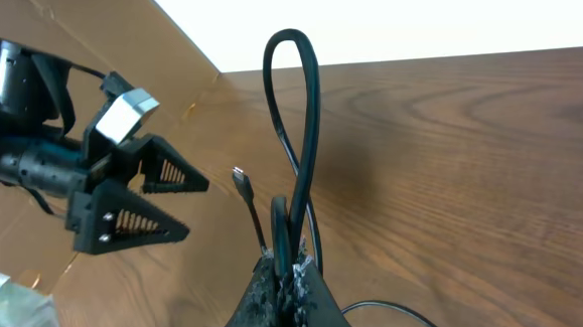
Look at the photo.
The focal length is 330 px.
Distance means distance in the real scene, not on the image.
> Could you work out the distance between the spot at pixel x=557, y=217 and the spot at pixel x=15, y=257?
~109.9 cm
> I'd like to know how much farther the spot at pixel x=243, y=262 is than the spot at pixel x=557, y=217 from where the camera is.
The gap is 19.9 cm.
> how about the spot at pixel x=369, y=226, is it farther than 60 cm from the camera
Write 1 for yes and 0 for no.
0
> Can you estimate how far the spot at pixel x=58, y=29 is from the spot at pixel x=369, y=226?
Estimated: 86.9 cm.
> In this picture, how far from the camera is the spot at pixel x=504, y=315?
It's 29.8 cm away.
